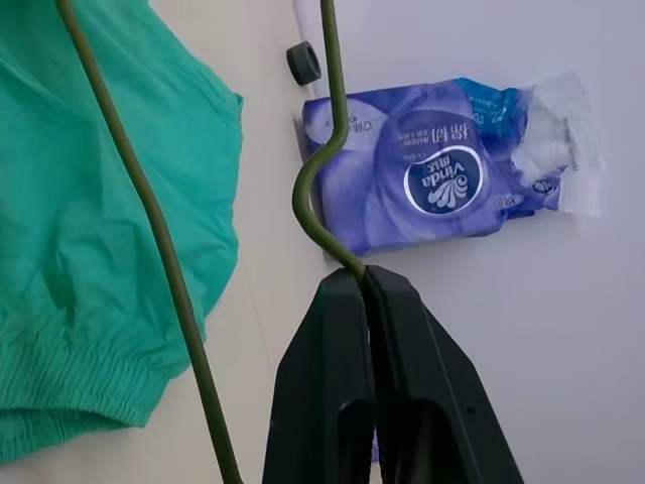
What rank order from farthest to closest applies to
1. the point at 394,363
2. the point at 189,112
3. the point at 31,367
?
1. the point at 189,112
2. the point at 31,367
3. the point at 394,363

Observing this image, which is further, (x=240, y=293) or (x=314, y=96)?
(x=314, y=96)

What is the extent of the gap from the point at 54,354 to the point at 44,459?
0.049 metres

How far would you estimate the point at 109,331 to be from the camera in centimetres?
19.0

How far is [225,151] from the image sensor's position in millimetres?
350

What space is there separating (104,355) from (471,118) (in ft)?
1.711

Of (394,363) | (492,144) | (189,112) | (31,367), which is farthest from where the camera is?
(492,144)

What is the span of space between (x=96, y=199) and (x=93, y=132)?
4.5cm

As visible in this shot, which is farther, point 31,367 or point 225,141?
point 225,141

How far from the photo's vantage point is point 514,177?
553 millimetres

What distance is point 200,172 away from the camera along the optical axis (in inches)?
12.42

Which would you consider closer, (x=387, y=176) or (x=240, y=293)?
(x=240, y=293)

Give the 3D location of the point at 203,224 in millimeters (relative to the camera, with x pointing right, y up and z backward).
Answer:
(-87, 13, -302)

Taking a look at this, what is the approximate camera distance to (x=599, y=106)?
1.846 feet

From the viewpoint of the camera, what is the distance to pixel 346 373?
62 mm

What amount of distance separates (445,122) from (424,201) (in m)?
0.112

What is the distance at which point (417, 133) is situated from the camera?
1.809 feet

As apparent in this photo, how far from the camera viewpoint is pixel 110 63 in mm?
261

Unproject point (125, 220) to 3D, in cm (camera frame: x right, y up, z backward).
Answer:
(-9.3, 1.0, -19.2)

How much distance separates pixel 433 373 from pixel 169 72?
0.314m

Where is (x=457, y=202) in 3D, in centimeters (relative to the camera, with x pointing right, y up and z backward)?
(18.9, 5.4, -53.8)

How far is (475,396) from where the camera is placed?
0.063 m

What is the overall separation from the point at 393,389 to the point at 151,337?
173 mm
